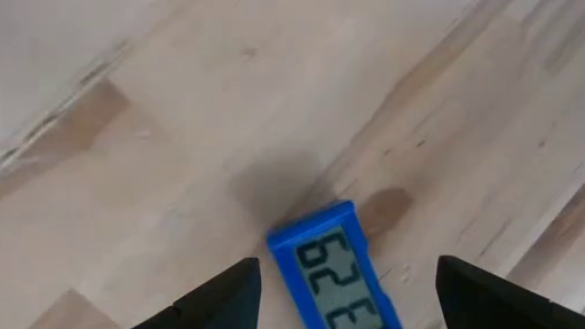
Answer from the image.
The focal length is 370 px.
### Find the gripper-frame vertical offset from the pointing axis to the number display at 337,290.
down 2.4cm

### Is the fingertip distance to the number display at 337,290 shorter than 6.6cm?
yep

